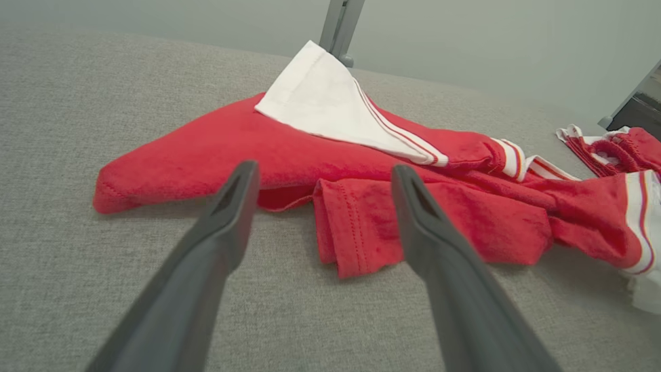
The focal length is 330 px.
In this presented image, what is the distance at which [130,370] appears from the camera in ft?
0.172

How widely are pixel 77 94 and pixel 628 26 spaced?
4.334 feet

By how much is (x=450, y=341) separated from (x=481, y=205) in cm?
17.9

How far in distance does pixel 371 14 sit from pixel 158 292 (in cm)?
81.8

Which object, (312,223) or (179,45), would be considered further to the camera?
(179,45)

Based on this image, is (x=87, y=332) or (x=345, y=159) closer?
(x=87, y=332)

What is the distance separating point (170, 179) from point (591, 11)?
3.785ft

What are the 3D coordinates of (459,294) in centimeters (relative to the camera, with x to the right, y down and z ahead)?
(2.6, 2.2, 7.0)

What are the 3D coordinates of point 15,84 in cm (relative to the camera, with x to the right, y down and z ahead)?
(-24.6, -7.8, 23.1)

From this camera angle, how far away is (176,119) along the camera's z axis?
253 mm

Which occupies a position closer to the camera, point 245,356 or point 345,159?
point 245,356

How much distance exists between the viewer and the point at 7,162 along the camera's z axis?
186 millimetres

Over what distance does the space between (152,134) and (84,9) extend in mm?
603

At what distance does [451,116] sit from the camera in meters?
0.402

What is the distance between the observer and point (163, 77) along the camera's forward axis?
0.951ft

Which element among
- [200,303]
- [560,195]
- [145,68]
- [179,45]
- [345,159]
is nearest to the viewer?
[200,303]

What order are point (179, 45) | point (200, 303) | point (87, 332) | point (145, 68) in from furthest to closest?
point (179, 45) > point (145, 68) > point (87, 332) > point (200, 303)

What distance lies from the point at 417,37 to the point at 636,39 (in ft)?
2.363

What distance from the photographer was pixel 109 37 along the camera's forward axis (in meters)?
0.323

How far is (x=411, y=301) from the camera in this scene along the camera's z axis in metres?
0.210

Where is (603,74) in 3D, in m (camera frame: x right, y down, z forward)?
(0.869, -0.355, 1.034)

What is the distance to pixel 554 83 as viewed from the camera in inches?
40.11

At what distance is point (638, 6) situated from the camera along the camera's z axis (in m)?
0.880
